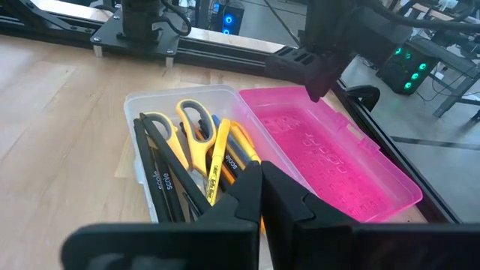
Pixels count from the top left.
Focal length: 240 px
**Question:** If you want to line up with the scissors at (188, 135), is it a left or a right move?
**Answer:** left

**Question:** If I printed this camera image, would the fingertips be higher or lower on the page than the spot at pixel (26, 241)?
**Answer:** higher

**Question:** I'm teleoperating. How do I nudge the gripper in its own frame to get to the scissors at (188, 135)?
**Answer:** 2.5 inches to the left, 1.4 inches down, 5.5 inches forward

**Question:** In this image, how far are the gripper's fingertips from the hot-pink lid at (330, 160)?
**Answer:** roughly 8.9 inches

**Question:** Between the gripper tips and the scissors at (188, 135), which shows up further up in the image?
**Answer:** the scissors at (188, 135)

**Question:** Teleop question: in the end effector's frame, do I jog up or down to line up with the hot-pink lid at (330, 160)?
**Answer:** down

